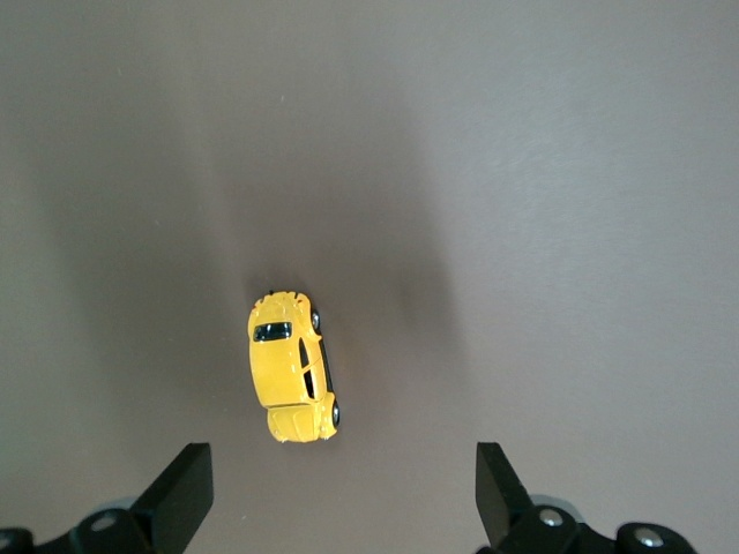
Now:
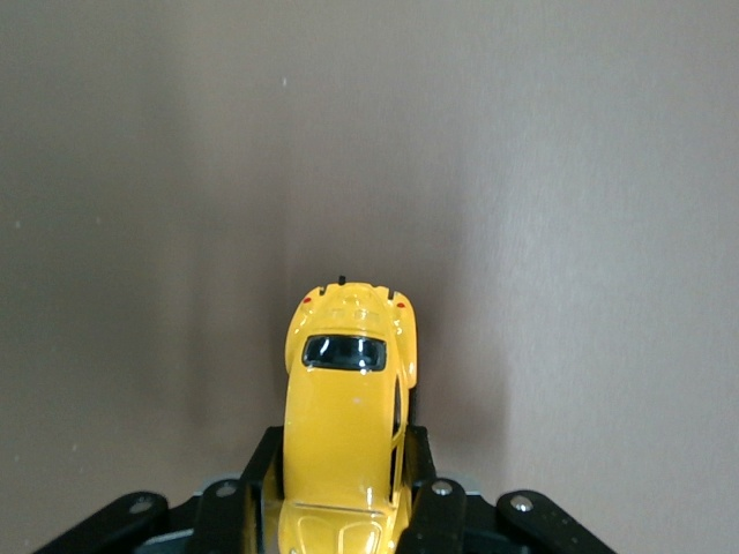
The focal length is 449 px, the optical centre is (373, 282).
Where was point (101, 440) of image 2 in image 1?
[237, 331]
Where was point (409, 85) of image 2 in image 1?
[354, 82]
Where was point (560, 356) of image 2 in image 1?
[477, 214]
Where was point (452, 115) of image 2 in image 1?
[383, 93]
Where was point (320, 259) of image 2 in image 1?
[331, 196]
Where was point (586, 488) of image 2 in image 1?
[510, 286]
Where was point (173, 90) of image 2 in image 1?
[222, 121]
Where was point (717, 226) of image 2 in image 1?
[547, 117]
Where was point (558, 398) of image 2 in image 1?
[482, 239]
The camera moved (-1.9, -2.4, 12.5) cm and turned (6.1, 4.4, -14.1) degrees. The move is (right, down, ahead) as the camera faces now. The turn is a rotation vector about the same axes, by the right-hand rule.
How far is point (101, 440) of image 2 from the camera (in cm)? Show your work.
Match in image 1: (237, 331)
Lens distortion: small
Corrected for the turn = (237, 331) rotated by (-6.1, -4.4, 14.1) degrees = (182, 341)
Disparity in y = 341 - 440 = -99 px
Pixels from centre = 341 - 282 = 59 px
Depth = (focal length × move down - pixels from centre × move ahead) / disparity = (449 × (-2.4) - 59 × 12.5) / (-99) = (-1077.6 - 737.5) / (-99) = -1815.1 / (-99) = 18.3 cm
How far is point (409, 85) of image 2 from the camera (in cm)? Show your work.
Match in image 1: (354, 82)
Lens distortion: small
Corrected for the turn = (354, 82) rotated by (-6.1, -4.4, 14.1) degrees = (363, 133)
Disparity in y = 133 - 85 = 48 px
Pixels from centre = 133 - 282 = -149 px
Depth = (focal length × move down - pixels from centre × move ahead) / disparity = (449 × (-2.4) - (-149) × 12.5) / 48 = (-1077.6 - (-1862.5)) / 48 = 784.9 / 48 = 16.4 cm
